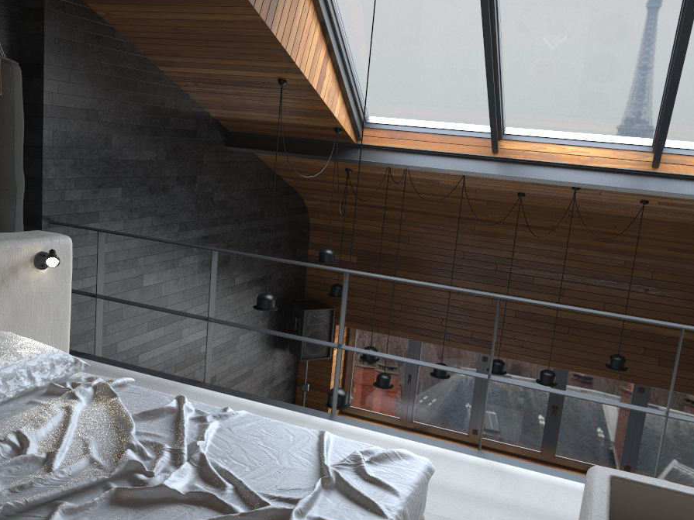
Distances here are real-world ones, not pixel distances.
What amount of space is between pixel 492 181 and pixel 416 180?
2.77 ft

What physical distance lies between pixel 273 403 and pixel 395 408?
552 cm

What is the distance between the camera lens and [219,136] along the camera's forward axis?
6.84 m

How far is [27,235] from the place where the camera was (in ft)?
10.4

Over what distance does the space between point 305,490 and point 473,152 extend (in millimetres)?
4588

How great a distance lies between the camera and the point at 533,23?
509 cm

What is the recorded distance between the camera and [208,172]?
676 cm

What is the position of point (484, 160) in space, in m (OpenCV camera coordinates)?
(1.22, -0.89, 6.14)

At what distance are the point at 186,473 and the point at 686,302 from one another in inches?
276

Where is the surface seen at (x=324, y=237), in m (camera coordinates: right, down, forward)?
(-0.30, -0.30, 9.18)

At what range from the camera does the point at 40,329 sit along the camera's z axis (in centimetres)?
323

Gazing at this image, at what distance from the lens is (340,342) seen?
425 cm

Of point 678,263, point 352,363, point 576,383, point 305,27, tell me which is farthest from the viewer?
point 352,363

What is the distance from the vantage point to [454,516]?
10.5ft

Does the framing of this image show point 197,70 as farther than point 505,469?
Yes

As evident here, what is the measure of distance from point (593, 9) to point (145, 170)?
373 cm

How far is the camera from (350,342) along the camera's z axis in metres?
9.73

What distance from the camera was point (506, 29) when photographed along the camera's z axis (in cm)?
522

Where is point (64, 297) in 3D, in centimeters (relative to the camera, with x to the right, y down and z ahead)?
(-137, 18, 333)

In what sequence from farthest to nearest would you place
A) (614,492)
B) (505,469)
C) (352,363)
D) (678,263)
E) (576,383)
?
(352,363) > (576,383) > (678,263) > (505,469) > (614,492)

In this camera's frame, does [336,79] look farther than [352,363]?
No

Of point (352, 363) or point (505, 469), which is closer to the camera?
point (505, 469)

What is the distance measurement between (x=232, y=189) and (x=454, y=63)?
275cm
